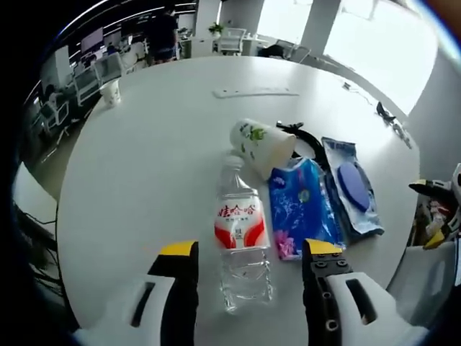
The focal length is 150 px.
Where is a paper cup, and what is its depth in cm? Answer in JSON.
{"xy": [264, 145], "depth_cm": 18.4}
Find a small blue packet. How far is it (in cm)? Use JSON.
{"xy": [301, 212], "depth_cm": 18.7}
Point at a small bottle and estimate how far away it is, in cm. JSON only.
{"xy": [240, 232], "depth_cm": 12.6}
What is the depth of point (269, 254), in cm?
16.6
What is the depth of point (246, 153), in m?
0.20
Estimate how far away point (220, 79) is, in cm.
43.0
